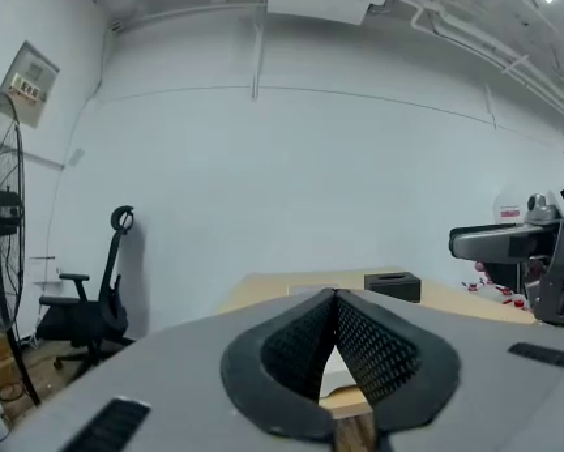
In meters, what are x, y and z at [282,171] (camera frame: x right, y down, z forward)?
(-0.004, -0.375, 1.349)

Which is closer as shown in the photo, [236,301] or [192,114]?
[236,301]

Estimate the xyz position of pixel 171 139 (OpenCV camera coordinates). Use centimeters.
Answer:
(-87.0, -61.9, 138.5)

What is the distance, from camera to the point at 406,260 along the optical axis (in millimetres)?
1310

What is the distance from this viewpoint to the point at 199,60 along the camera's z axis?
4.481 feet

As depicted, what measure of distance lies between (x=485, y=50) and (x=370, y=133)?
166.8cm

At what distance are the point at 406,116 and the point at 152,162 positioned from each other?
2.104m

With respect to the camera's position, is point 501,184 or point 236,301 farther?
point 501,184

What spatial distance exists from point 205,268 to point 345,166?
3.991ft

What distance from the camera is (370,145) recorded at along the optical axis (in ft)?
4.288

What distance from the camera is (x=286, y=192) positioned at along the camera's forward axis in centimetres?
135.0

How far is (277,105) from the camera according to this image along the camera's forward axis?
4.403 feet

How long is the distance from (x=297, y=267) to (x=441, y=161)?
1.509 meters

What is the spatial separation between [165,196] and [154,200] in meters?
0.092

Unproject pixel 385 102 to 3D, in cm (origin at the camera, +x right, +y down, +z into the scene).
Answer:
(83.8, -104.1, 128.7)

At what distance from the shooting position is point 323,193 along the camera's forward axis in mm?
1335

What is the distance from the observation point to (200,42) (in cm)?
136.1

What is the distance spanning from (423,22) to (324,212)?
6.474 feet

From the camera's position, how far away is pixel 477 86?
3.901 ft

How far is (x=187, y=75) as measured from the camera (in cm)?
137.2

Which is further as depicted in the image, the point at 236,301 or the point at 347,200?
the point at 347,200
